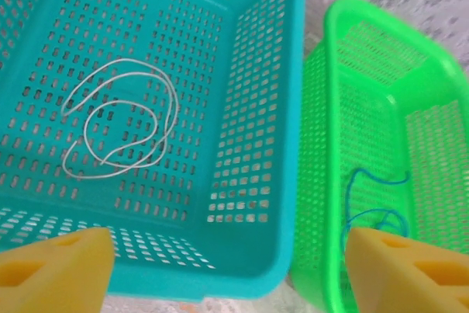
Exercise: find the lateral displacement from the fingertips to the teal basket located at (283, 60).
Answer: 5.0 cm to the right
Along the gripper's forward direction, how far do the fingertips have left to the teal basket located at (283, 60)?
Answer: 21.0 cm
